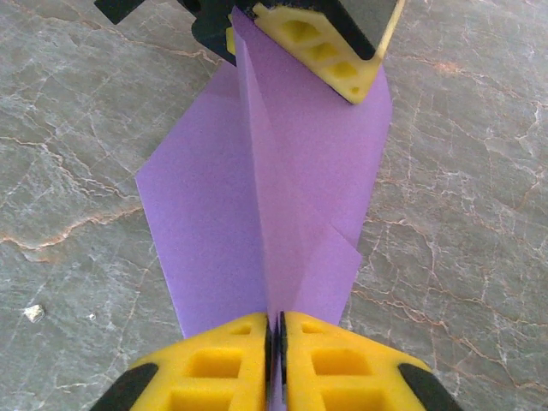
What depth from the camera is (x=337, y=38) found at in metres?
0.100

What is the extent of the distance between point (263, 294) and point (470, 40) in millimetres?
231

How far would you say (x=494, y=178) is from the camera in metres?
0.172

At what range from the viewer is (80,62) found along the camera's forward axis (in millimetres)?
163

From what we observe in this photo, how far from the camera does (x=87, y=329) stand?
4.32 inches

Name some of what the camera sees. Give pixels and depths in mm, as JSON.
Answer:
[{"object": "paper plane", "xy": [214, 214], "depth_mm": 132}]

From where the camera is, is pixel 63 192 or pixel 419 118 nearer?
pixel 63 192

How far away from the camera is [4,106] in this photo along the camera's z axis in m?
0.145

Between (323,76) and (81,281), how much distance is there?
11.2 cm

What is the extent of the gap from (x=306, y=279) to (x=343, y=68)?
0.075m

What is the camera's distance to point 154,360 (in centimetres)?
6.6

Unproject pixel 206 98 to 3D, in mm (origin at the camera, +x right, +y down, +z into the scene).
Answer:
(-34, -51, 163)

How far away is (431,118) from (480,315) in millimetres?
106

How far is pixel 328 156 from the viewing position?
138 mm

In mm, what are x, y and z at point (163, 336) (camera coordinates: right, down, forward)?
(-39, 45, 112)

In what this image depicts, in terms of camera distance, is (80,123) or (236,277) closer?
(236,277)

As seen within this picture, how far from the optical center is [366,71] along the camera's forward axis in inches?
4.53

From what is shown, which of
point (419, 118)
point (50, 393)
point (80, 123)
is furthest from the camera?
point (419, 118)
